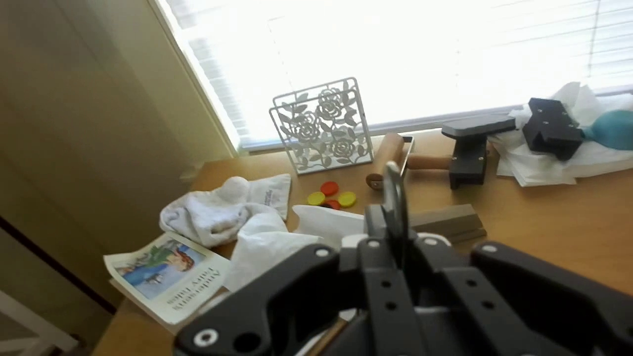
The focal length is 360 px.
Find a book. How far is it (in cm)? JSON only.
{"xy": [170, 275], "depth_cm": 57.8}
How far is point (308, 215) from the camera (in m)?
0.595
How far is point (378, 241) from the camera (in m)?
0.127
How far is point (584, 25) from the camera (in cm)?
58.1
